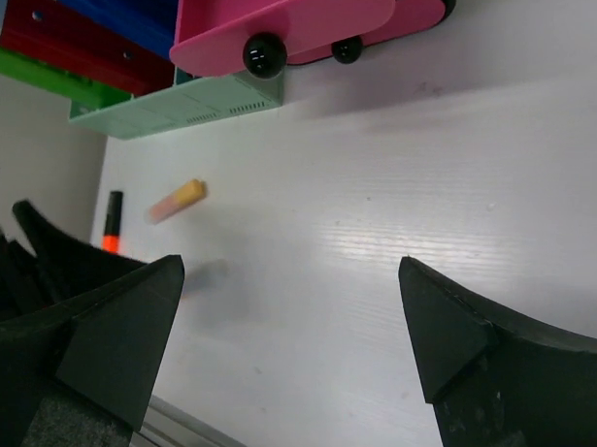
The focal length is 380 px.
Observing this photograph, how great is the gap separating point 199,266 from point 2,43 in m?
0.302

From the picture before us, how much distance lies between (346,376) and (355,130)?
0.240m

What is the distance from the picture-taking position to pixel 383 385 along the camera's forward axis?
33.8 cm

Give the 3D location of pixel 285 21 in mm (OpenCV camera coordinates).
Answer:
(-8, -129, 241)

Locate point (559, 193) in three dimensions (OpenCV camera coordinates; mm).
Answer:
(195, -23, 279)

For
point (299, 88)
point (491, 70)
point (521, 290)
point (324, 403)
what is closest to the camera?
point (521, 290)

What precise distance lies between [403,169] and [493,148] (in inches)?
3.03

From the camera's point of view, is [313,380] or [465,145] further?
[313,380]

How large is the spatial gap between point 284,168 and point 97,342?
35.2 centimetres

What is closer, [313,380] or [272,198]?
[313,380]

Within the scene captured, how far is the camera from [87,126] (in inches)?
22.36

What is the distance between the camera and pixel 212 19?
314 millimetres

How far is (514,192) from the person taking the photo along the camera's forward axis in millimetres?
296

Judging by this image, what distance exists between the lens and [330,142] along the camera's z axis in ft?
1.308

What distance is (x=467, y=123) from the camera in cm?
32.3

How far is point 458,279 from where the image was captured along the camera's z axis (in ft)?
1.025

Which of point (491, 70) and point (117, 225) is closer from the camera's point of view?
point (491, 70)

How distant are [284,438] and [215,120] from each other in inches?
15.18

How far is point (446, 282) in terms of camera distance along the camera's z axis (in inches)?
4.46

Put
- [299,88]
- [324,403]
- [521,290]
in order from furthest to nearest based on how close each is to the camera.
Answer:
[299,88]
[324,403]
[521,290]

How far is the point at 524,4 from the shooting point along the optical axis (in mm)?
307

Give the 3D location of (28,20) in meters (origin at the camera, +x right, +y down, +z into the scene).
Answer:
(-0.258, -0.194, 0.361)

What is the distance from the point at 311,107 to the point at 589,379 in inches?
15.68
